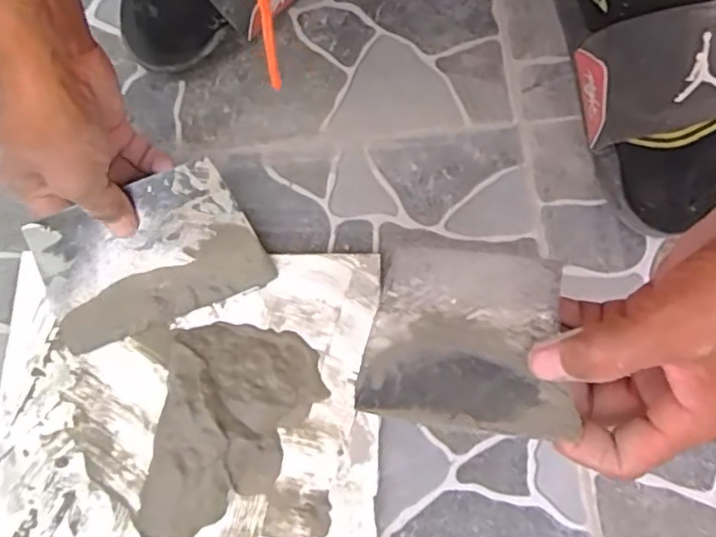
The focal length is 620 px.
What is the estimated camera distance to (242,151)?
0.458 metres

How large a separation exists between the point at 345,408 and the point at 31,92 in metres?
0.257

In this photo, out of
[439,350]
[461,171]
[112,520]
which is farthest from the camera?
[461,171]

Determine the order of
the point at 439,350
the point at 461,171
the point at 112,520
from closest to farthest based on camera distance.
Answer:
the point at 439,350 → the point at 112,520 → the point at 461,171

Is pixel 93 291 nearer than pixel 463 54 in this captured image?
Yes

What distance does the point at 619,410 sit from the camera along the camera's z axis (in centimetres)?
28.3

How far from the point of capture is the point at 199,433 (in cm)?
37.8

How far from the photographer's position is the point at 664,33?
15.38 inches

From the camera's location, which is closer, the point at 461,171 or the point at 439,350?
the point at 439,350

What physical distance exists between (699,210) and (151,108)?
0.392 m

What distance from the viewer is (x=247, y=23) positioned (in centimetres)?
45.9

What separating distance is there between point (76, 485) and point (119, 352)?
85 millimetres

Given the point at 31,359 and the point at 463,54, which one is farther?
the point at 463,54

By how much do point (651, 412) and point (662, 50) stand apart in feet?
0.810

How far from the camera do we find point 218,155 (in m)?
0.454

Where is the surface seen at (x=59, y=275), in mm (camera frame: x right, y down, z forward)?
(-189, 5, 393)

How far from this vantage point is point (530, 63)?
479mm

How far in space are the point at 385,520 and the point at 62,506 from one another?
0.201 metres

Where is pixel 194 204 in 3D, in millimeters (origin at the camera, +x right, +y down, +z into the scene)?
(-106, -41, 402)

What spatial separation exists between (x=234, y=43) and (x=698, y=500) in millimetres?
449

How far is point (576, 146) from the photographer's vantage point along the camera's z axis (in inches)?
18.09

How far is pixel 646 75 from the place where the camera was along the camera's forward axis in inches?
15.70

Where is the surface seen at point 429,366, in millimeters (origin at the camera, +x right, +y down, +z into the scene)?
(32, 44, 284)
